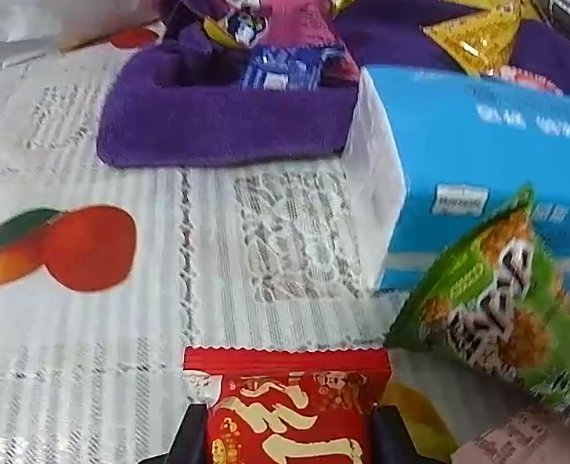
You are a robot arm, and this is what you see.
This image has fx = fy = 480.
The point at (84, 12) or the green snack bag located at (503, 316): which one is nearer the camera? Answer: The nearer one is the green snack bag located at (503, 316).
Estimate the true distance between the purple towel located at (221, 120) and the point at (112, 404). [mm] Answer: That's roughly 133 mm.
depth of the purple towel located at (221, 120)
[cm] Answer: Around 21.6 cm.
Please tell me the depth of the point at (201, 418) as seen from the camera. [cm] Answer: It's roughly 10.1 cm from the lens.
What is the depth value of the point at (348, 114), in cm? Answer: Maybe 22.3 cm.
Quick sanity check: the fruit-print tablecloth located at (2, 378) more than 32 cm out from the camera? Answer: No
